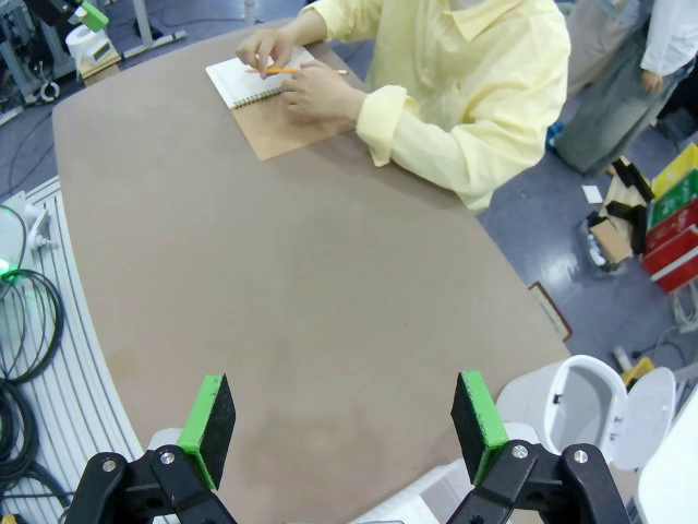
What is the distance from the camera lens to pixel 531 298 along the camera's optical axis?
1.903 feet

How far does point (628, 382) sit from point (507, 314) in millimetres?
1284

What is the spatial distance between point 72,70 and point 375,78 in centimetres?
206.0

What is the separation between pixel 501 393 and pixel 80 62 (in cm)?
207.0

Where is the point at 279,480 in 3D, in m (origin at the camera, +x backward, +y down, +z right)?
(-0.430, 0.252, -0.085)

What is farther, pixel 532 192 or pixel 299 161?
pixel 532 192

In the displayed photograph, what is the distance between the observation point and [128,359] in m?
0.46

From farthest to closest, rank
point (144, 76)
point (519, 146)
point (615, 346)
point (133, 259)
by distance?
point (615, 346) → point (144, 76) → point (519, 146) → point (133, 259)

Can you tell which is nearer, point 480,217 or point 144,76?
point 144,76

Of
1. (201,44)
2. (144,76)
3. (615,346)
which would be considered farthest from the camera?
(615,346)

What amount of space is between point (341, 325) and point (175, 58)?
656 millimetres

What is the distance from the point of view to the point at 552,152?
2.05 meters

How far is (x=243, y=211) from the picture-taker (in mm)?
569

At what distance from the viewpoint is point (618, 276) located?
1.76 meters

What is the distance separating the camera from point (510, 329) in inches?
21.81

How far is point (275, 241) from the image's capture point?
556mm

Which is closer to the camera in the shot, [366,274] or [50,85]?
[366,274]

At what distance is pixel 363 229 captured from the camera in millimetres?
584

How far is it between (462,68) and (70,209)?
2.315 feet

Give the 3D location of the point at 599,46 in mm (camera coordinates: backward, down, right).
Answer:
(-1259, -970, 1068)

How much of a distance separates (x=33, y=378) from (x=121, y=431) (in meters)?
0.22

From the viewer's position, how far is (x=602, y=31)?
3.872 feet

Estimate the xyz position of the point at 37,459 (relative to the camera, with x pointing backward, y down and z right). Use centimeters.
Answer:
(-48.1, 32.7, -54.9)
